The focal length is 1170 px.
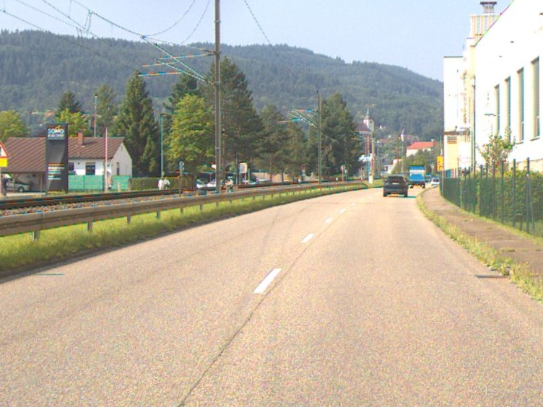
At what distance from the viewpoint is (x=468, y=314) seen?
13.2m

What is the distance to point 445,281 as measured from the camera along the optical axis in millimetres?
17423

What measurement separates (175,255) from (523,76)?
43.6m

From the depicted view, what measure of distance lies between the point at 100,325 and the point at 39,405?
419 cm

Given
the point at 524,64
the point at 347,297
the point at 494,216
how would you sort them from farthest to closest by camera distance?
1. the point at 524,64
2. the point at 494,216
3. the point at 347,297

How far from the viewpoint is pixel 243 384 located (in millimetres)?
8813

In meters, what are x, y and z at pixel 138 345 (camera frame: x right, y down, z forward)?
(-1.18, 1.21, 10.63)

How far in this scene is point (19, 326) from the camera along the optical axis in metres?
12.0

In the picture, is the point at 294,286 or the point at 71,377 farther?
the point at 294,286

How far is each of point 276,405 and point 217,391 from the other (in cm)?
61

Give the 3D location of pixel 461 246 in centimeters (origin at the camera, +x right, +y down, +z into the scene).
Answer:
(431, 94, 2632)

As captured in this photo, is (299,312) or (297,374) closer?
(297,374)

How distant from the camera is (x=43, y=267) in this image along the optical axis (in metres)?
18.8

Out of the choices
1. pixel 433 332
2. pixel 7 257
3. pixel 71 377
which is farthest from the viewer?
pixel 7 257

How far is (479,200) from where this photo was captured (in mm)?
42620

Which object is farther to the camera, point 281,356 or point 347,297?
point 347,297

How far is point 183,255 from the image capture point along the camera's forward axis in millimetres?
22599

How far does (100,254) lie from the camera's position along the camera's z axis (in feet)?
73.8

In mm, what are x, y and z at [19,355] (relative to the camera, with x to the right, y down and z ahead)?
(-2105, 1213, 10054)

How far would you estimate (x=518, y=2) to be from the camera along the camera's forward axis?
6503 cm

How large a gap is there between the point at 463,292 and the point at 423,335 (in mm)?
4482

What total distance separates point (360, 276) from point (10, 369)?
31.9 feet

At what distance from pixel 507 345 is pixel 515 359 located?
85 centimetres
